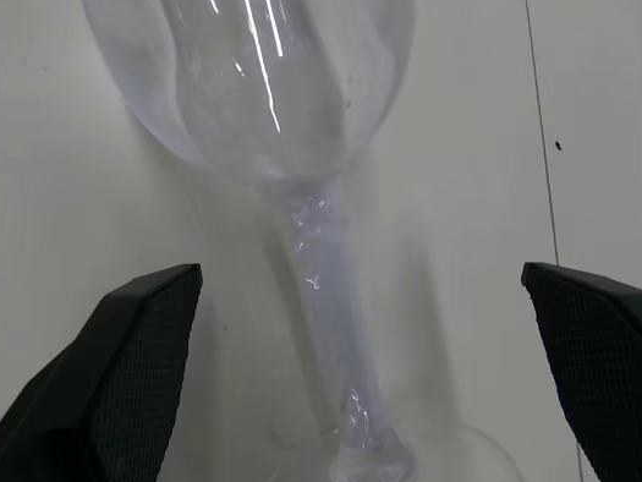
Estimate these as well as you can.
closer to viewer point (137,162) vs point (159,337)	point (159,337)
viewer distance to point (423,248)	0.165 metres
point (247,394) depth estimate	0.132 metres
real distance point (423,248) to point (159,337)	0.109 metres
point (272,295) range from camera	0.135 metres
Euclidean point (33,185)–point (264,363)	0.075 metres
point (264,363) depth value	0.134 metres
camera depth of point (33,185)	0.115 metres
